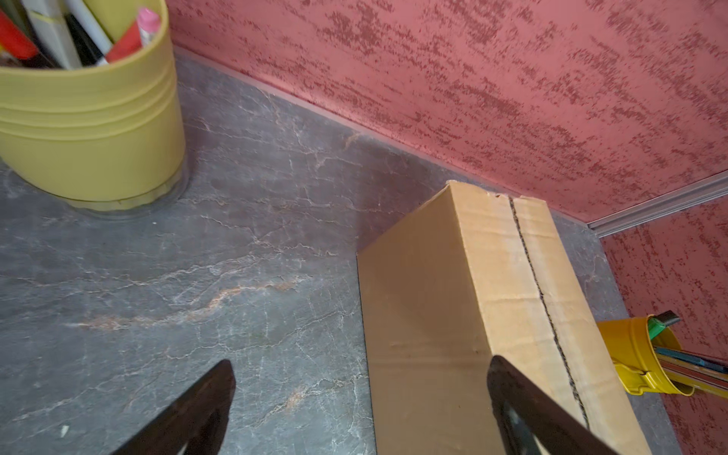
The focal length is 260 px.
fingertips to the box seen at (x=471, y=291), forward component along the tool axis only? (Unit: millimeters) About 68 mm along the axis.
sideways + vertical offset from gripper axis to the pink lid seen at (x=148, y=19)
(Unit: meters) It's 0.124 m left and 0.122 m up in the gripper's frame.
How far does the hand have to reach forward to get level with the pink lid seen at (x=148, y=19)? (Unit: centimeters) 12.6 cm more.
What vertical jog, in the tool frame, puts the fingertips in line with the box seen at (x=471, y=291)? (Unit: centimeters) In gripper coordinates, the vertical correction needed to align with the box seen at (x=471, y=291) is 2.2 cm down.
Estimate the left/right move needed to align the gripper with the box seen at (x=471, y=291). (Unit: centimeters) 7.3 cm right, roughly.
